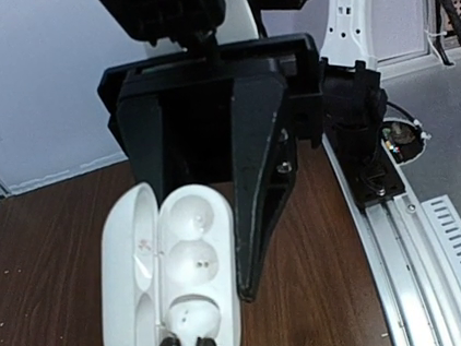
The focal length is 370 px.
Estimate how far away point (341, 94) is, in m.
0.393
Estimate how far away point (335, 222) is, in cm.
43.3
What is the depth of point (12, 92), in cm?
67.9
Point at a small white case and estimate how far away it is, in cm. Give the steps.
Position in the image: (168, 261)
Edge pixels: (101, 289), (235, 285)
Size in the image = √((235 − 101)² + (289 − 285)²) = 134 px
Physical size ≈ 4.0 cm
Distance = focal length × physical size / size in the image = 370 × 4.0 / 134 = 11.0 cm
